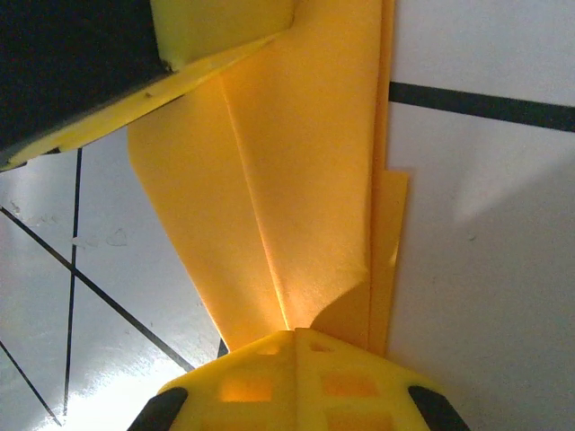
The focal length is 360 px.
estimated depth of pixel (239, 277) - 4.1 inches
distance pixel (251, 214) to pixel (234, 260) - 0.6 inches
distance from camera to pixel (539, 261) - 2.5 inches
pixel (240, 48) depth - 2.6 inches
pixel (21, 371) depth from viewpoint - 9.0 inches
depth reading for pixel (234, 260) - 4.1 inches
pixel (251, 214) z distance from camera - 3.9 inches
